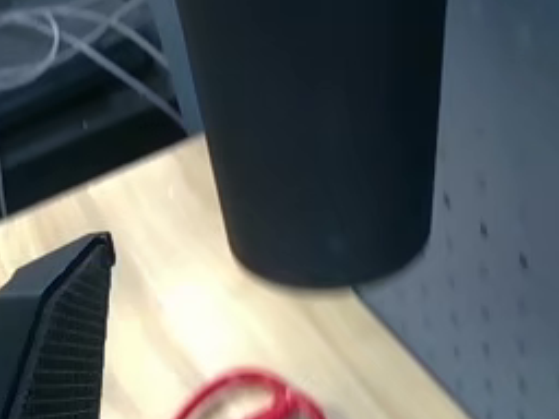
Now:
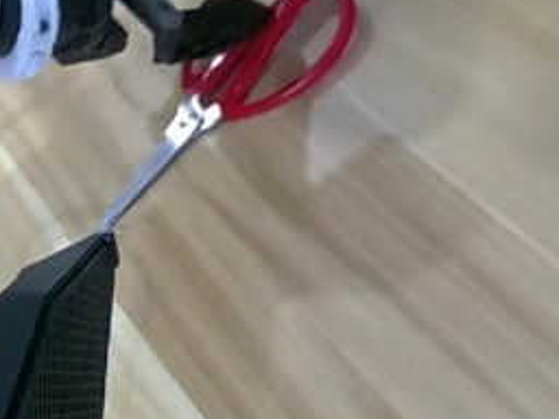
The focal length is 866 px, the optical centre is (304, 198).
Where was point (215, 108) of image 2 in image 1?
out of view
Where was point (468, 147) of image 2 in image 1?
out of view
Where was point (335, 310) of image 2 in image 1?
out of view
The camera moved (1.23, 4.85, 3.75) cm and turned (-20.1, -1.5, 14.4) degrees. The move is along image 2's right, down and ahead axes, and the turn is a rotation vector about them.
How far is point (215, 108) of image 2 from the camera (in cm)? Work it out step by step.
Same point in image 1: out of view, so can't triangulate
Depth ≈ 40.4 cm
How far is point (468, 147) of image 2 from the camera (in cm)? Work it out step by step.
Same point in image 1: out of view, so can't triangulate
Depth ≈ 36.0 cm
